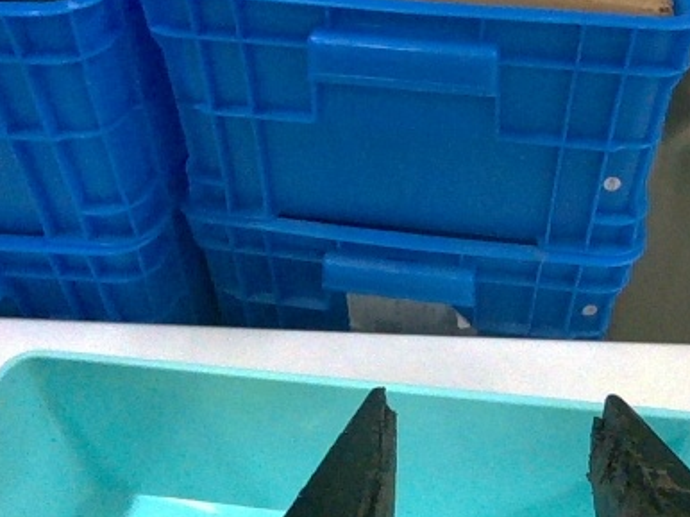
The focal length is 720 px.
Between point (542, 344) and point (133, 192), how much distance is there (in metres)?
0.278

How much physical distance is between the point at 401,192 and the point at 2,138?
0.771ft

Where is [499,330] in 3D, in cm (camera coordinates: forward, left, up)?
(50.9, -11.2, -5.2)

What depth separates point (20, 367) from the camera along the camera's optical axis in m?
0.339

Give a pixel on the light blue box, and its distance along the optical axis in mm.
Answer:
[6, 415], 334 mm

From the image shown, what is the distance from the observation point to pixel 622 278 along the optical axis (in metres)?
0.459

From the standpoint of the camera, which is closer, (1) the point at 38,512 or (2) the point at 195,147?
(1) the point at 38,512

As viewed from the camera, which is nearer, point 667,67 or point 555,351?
point 667,67

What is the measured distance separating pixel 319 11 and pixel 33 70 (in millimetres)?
156

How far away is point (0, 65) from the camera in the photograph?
1.325ft

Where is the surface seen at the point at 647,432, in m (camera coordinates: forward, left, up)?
(0.086, -0.038, -0.022)

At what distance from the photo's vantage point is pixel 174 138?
501 millimetres

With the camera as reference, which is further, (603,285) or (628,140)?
(603,285)

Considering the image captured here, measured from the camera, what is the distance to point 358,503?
0.252 ft

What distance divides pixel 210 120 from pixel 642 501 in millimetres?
407

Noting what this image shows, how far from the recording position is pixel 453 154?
0.429 m

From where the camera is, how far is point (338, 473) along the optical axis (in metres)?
0.081

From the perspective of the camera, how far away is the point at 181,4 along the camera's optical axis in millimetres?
404
